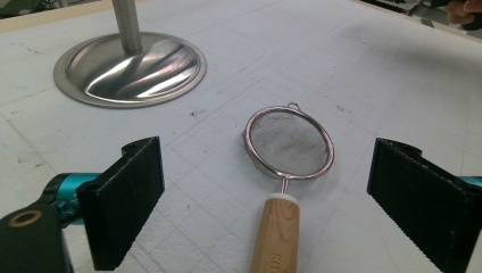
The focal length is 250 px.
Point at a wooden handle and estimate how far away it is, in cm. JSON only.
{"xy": [275, 257], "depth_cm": 12.2}
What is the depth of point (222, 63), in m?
0.284
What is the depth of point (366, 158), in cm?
20.5
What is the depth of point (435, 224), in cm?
6.6
